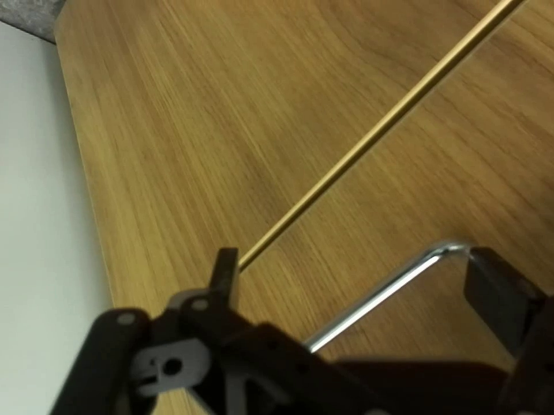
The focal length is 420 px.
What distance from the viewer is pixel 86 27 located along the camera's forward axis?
54.6cm

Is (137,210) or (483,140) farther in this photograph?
(137,210)

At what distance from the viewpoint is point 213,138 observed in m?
0.325

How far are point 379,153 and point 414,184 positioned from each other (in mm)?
28

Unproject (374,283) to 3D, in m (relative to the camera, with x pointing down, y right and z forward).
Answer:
(0.038, 0.049, 0.215)

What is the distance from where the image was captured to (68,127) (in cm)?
62.2

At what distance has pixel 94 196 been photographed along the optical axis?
43.5cm

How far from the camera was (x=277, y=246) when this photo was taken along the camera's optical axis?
0.261m

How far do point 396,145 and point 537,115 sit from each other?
2.49 inches

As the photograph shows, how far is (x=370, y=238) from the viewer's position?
0.222m

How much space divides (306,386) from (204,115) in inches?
11.35

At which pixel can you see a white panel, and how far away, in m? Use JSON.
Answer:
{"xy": [7, 219], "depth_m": 0.449}

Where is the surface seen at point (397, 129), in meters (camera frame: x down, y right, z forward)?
(-0.041, 0.063, 0.225)

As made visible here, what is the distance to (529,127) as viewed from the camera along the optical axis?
18.5 centimetres

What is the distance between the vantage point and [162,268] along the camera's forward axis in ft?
1.096

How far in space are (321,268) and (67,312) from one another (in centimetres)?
30.8

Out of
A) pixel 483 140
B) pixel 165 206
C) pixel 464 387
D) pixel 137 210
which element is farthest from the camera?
pixel 137 210

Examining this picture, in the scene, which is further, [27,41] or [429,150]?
[27,41]
